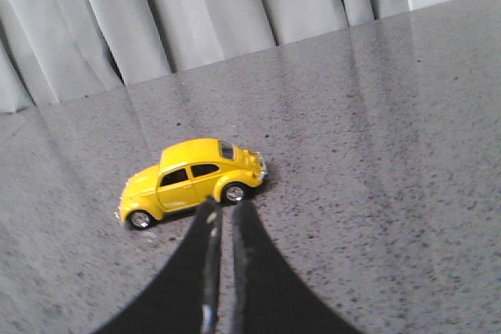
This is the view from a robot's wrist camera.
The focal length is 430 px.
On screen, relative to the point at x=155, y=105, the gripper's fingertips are lower.
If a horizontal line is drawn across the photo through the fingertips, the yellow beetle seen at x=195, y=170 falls above it.
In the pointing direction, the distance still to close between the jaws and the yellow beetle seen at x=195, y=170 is 162mm.
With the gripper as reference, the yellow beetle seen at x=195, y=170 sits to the left.
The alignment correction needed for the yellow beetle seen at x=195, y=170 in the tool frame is 17mm left and 68mm down.
